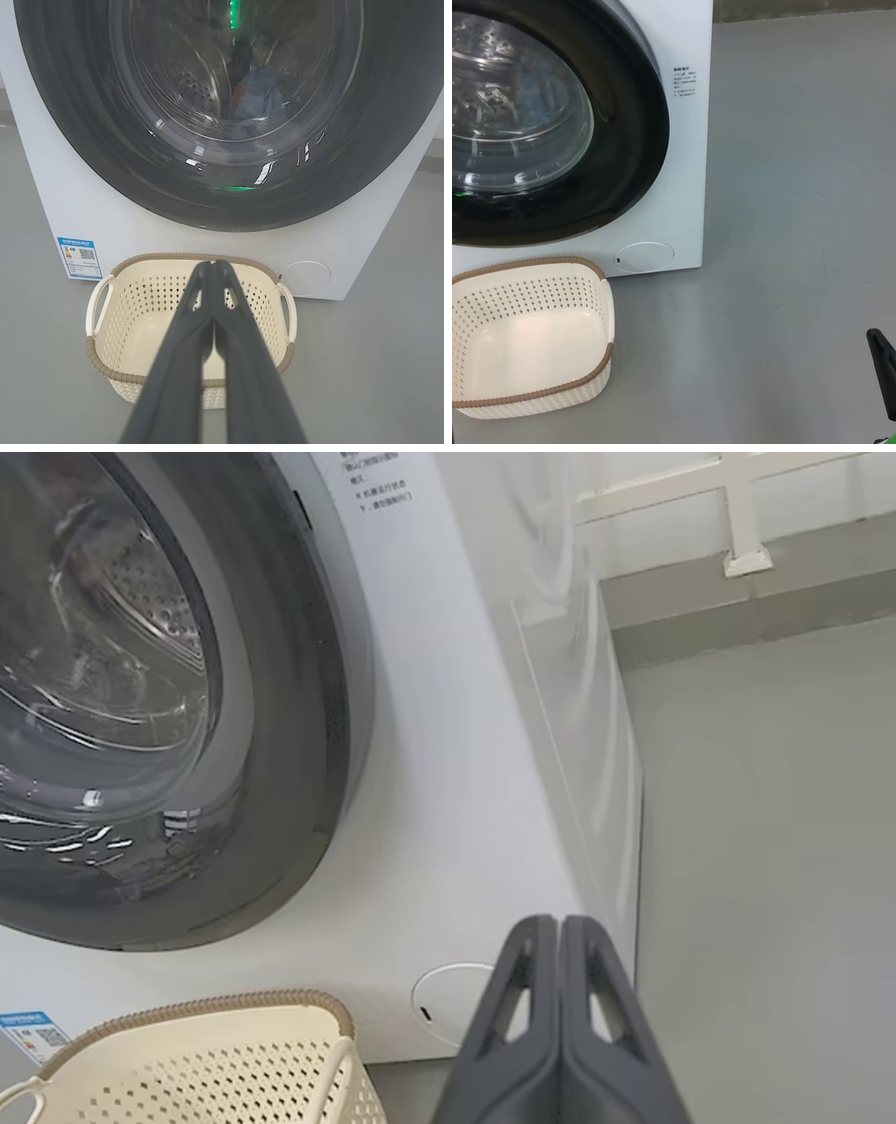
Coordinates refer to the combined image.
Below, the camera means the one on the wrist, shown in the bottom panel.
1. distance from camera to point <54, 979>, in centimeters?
Estimated at 68.0 centimeters.
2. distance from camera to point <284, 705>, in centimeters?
Estimated at 42.9 centimeters.
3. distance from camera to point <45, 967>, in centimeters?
Estimated at 67.4 centimeters.
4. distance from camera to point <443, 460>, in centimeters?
Estimated at 39.1 centimeters.
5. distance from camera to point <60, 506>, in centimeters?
Estimated at 46.5 centimeters.
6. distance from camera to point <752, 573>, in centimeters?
Estimated at 115.3 centimeters.
